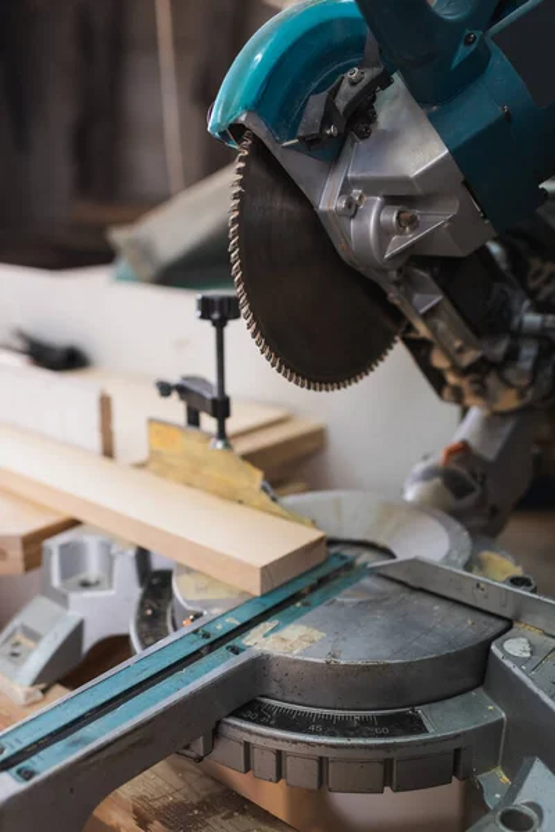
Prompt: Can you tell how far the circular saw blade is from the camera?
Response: roughly 95.9 cm

